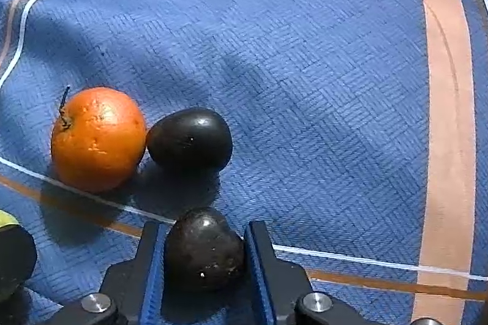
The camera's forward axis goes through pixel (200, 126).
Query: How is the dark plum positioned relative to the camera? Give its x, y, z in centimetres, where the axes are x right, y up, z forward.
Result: (-0.3, -0.1, 12.4)
